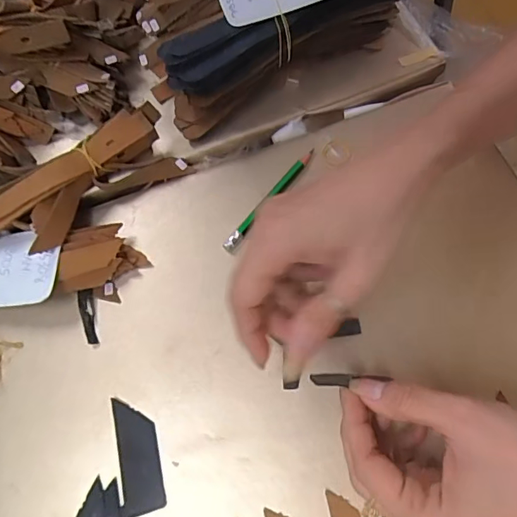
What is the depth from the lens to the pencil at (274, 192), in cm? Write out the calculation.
Edges: (312, 149), (226, 251)
Actual span parallel to the image plane ≈ 10.0 cm
Span in pixels = √((312 - 226)² + (251 - 149)²) = 133 px
Focal length ≈ 470 px
Distance = focal length · actual span / span in pixels = 470 · 10.0 / 133 = 35.3 cm
